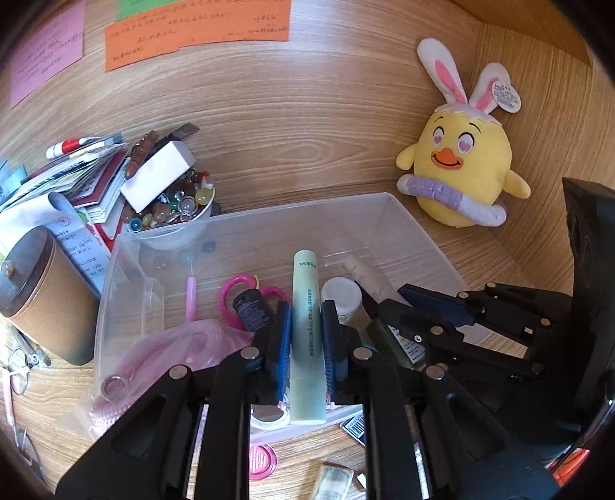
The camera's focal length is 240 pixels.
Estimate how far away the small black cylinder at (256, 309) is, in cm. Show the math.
Real span ≈ 2.5 cm
Edges: (238, 319), (268, 304)
Span in the image = √((268 - 238)² + (319 - 304)²) = 34 px
Depth = focal length · real span / span in the image = 240 · 2.5 / 34 = 17.6 cm
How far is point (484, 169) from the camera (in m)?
0.218
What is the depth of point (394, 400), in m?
0.055
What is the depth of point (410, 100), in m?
0.278
